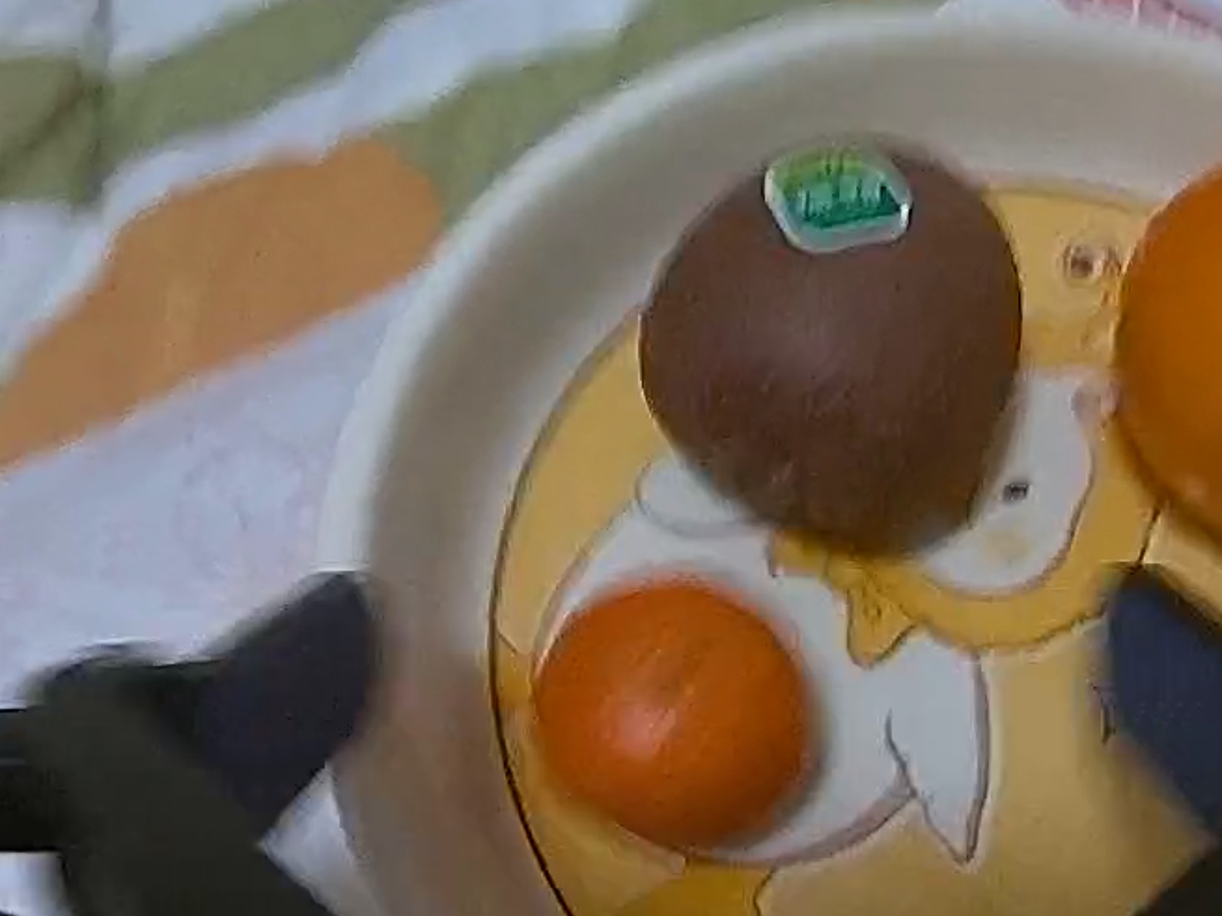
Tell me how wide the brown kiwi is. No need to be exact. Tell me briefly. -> 54 mm, roughly.
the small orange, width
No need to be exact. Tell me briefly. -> Approximately 38 mm.
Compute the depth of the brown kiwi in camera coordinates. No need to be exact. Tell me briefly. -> Somewhere near 184 mm.
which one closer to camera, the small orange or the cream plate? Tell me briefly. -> The small orange, I think.
